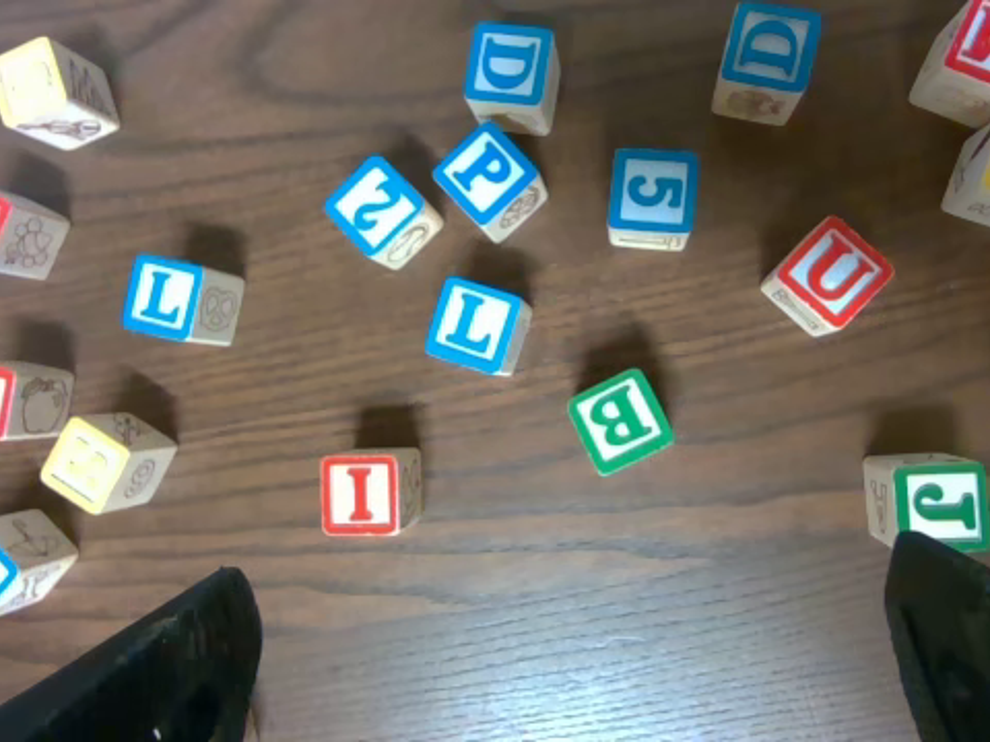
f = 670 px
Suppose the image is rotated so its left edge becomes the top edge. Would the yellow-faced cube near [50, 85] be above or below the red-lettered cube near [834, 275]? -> Above.
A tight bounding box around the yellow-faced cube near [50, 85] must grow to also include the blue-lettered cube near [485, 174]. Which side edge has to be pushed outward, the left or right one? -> Right.
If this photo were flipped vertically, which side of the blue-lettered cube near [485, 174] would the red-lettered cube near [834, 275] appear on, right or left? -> Right.
